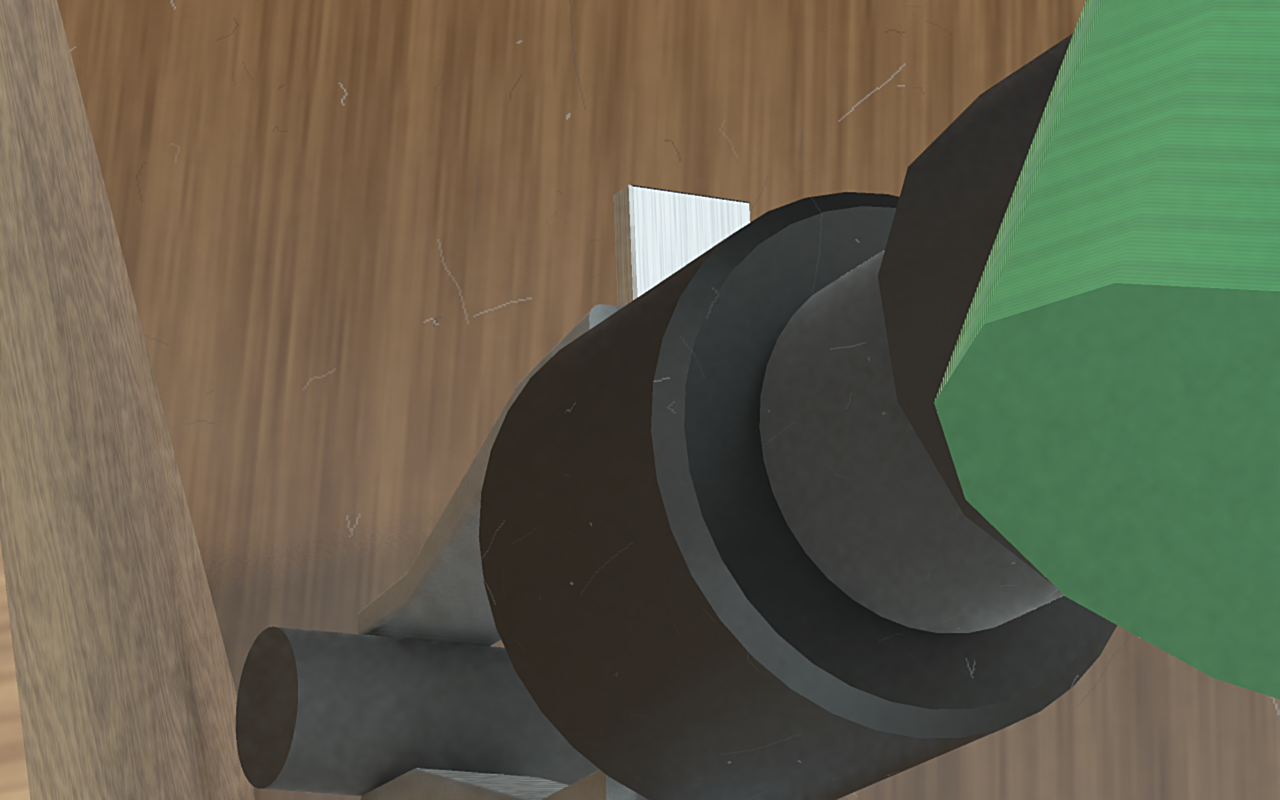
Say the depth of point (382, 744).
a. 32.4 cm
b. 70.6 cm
b
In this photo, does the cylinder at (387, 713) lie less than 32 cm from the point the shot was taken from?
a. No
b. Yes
a
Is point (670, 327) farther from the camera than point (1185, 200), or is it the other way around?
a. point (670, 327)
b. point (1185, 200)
a
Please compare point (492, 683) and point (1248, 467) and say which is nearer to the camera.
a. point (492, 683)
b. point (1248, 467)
b
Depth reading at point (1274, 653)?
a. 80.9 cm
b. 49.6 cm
b
